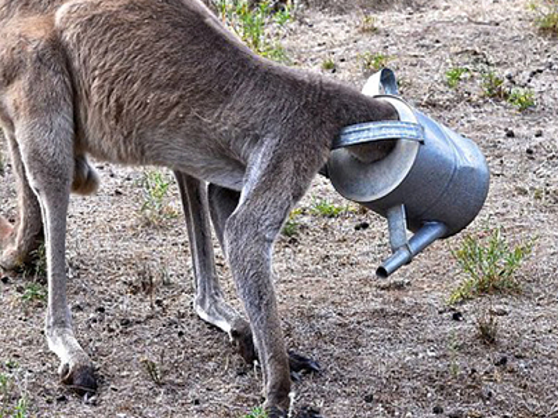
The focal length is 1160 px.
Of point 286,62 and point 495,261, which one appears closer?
point 495,261

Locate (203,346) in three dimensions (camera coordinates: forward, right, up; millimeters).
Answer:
(4858, -316, -579)

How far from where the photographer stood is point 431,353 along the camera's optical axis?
4751 mm

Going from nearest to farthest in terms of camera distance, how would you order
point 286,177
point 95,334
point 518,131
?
1. point 286,177
2. point 95,334
3. point 518,131

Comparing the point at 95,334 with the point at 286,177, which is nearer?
the point at 286,177

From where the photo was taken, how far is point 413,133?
410 centimetres

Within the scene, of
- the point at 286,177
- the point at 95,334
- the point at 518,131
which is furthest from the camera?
the point at 518,131

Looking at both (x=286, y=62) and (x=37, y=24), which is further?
(x=286, y=62)

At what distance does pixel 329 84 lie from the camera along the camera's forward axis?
4.34 m

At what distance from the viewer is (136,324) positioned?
5.04 meters

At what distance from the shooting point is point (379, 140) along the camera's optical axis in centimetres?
418

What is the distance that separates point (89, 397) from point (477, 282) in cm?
181

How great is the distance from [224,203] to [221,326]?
0.53m

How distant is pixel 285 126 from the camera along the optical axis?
14.0ft

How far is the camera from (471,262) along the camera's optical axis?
5191 millimetres

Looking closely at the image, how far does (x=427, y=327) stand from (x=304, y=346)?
0.54m

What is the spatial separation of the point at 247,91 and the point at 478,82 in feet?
11.5

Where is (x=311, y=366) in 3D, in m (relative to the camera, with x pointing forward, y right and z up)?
(4.62, 0.13, -0.62)

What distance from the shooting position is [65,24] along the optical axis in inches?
181

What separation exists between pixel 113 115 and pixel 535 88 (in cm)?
372

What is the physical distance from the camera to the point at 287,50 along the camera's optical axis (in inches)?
317

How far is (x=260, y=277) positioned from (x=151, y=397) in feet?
2.31

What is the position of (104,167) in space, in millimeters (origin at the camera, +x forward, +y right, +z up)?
(6700, -1016, 241)
